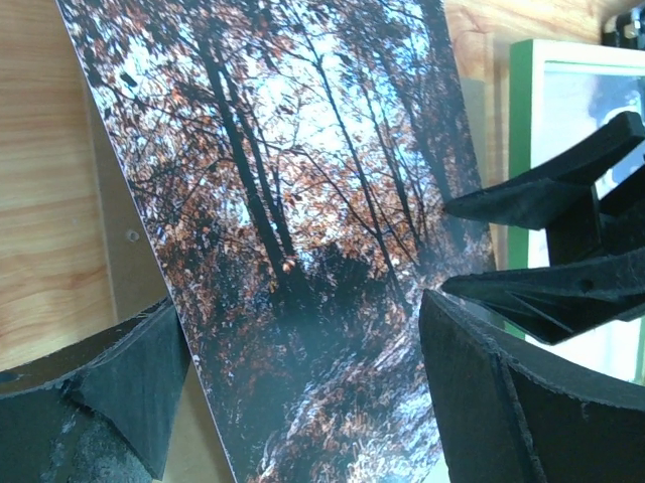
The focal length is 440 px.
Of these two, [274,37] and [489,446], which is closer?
[489,446]

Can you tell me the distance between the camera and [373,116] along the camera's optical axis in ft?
0.861

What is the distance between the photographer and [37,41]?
15.1 cm

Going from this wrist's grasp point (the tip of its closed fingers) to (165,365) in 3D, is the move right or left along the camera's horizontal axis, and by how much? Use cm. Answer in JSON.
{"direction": "left", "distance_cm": 3.6}

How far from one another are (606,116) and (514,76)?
26.2 centimetres

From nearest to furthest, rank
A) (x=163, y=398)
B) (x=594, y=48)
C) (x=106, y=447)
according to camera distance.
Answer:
(x=106, y=447) < (x=163, y=398) < (x=594, y=48)

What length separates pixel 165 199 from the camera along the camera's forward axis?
0.167 m

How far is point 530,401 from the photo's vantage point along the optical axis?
0.075 meters

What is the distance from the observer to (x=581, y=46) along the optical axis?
0.378 metres

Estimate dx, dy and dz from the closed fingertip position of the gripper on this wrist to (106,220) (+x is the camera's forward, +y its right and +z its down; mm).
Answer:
(22, -81, -27)

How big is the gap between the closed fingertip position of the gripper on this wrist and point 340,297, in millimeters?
98

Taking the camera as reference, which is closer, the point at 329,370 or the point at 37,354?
the point at 37,354

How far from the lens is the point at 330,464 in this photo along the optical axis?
24.2 centimetres

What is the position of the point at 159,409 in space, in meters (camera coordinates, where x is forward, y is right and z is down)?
(0.109, -0.042, 0.043)

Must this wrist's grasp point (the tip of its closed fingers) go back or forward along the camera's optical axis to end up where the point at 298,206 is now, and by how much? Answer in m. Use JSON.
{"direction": "forward", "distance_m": 0.073}

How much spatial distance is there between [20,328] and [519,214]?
0.300m

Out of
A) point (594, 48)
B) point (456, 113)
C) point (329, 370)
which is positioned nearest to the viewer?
point (329, 370)

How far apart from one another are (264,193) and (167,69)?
6.7 centimetres

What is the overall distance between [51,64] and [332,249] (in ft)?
0.495

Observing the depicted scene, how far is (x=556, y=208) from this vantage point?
0.997 ft

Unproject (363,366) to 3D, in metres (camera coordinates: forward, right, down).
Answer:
(0.260, 0.024, 0.075)

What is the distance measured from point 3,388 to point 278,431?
17.0 centimetres

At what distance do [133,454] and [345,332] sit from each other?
0.166m

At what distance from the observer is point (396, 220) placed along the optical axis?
0.921 ft

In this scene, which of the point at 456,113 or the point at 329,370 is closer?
the point at 329,370

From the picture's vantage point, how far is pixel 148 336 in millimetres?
102

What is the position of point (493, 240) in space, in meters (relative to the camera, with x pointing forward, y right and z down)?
(0.387, 0.150, 0.000)
